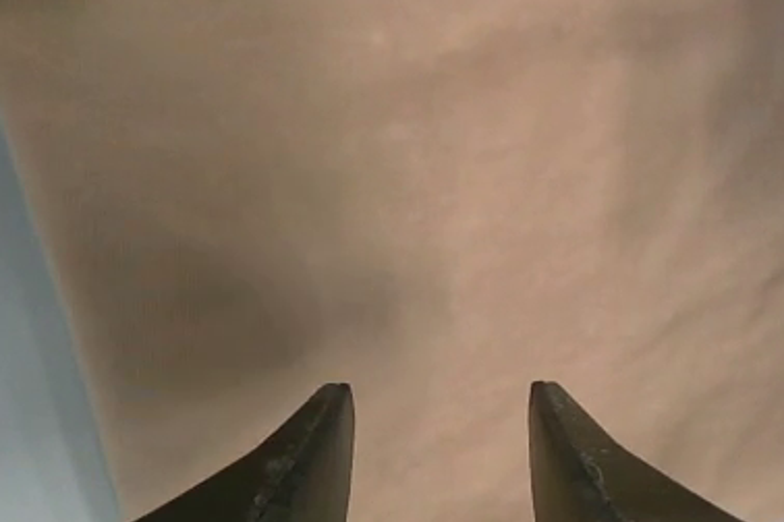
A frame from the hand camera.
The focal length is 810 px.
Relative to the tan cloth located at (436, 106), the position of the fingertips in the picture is lower.
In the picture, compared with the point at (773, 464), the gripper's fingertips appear higher.
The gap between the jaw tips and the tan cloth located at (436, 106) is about 0.06m.
